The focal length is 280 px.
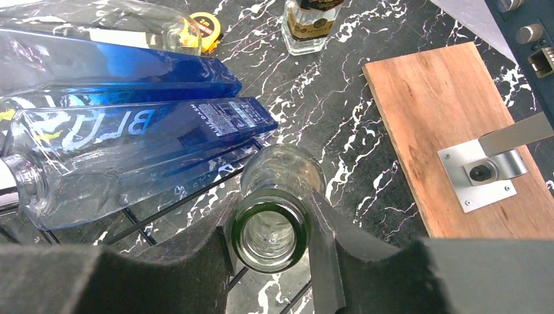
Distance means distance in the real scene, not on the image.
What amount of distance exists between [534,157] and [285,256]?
56.2 cm

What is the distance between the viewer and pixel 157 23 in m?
0.44

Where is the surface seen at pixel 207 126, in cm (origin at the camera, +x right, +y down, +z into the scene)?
(-6.6, -3.1, 26.6)

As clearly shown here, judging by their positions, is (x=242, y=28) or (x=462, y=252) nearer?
(x=462, y=252)

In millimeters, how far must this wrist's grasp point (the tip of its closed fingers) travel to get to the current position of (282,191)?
28

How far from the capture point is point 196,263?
63 mm

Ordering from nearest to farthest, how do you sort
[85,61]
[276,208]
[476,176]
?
[276,208] < [85,61] < [476,176]

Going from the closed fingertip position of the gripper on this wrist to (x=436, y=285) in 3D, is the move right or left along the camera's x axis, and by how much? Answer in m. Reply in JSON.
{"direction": "right", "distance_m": 0.021}

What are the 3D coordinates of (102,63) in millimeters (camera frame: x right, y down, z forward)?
(-142, -79, 228)

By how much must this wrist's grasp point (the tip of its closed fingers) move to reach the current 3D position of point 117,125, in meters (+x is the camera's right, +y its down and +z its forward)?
(-0.108, -0.042, 0.044)

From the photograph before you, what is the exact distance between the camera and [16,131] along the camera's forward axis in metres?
0.15

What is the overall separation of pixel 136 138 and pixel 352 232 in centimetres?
16.8

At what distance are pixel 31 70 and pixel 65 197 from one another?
8.8 cm

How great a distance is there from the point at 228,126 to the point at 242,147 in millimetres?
44

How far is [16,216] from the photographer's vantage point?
364mm

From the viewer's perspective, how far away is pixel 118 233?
1.202ft

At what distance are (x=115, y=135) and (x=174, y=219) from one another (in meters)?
0.22

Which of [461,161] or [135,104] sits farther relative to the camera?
[461,161]

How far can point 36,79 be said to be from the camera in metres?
0.18

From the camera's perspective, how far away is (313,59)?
46.8cm

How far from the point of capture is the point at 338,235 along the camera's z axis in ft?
0.28

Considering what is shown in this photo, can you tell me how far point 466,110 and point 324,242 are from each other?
0.49 m

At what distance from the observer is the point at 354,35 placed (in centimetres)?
49.1

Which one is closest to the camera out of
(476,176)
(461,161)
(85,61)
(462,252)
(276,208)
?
(462,252)

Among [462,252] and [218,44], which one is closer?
[462,252]

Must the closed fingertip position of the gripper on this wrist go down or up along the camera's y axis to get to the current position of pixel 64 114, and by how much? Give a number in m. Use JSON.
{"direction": "up", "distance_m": 0.046}

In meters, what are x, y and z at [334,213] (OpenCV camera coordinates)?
(0.022, 0.020, 0.107)
